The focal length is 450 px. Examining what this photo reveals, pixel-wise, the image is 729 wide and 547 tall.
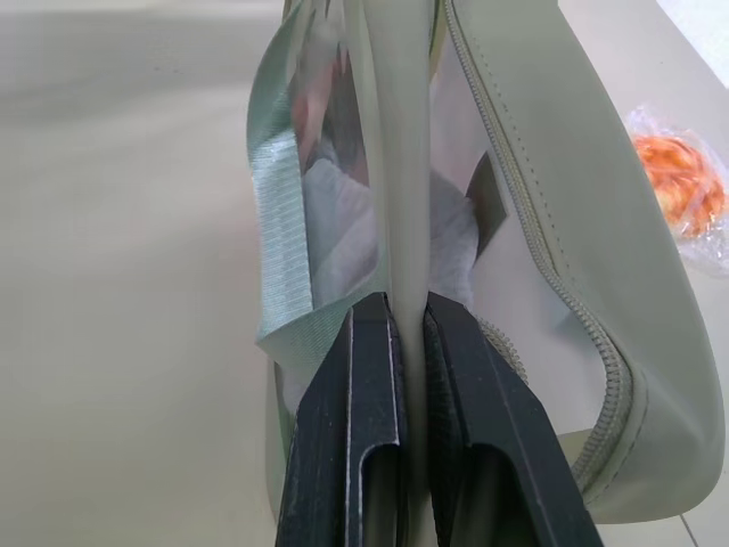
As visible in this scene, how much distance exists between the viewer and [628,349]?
8.7 cm

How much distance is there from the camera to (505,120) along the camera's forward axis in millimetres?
107

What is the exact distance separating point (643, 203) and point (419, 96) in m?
0.059

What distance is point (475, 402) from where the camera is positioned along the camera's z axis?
6.1 cm

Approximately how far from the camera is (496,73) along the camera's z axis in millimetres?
111

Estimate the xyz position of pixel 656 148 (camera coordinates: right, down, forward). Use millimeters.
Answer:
(240, -101, 359)

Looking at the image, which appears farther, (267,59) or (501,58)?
(267,59)

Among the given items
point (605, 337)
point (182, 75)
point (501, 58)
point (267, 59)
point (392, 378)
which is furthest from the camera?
point (182, 75)

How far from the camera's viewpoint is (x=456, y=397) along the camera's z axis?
0.204ft

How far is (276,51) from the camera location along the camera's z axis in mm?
190

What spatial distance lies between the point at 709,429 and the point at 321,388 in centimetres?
7.2

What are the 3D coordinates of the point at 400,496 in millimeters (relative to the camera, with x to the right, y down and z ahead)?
(6, 31, 61)

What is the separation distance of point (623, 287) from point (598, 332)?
0.055 feet

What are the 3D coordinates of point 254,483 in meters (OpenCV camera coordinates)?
(-0.045, 0.092, 0.195)

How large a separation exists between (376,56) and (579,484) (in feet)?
0.303

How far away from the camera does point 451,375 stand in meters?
0.065

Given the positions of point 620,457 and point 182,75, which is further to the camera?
point 182,75

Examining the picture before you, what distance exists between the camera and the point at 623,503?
82 mm

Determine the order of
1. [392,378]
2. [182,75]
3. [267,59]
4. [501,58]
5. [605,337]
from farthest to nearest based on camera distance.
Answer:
1. [182,75]
2. [267,59]
3. [501,58]
4. [605,337]
5. [392,378]

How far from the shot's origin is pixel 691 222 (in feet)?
1.227

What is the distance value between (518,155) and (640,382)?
0.055 meters

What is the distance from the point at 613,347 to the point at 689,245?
0.363 metres

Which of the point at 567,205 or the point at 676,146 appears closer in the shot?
the point at 567,205
